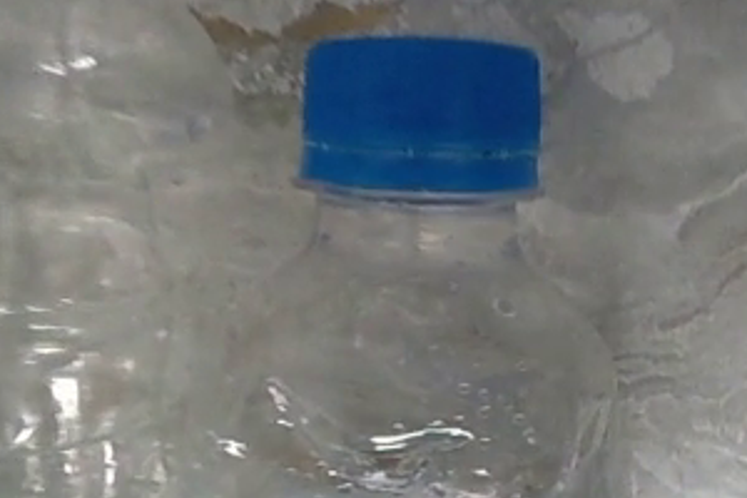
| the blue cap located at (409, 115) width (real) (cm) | 1.8 |
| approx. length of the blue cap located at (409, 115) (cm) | 2.9 |
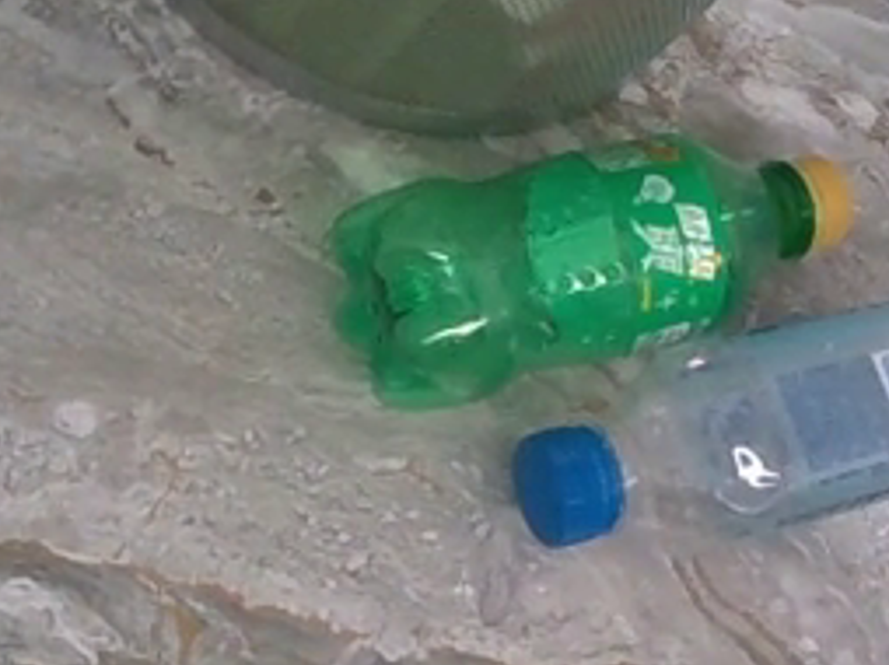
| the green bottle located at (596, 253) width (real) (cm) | 5.8 |
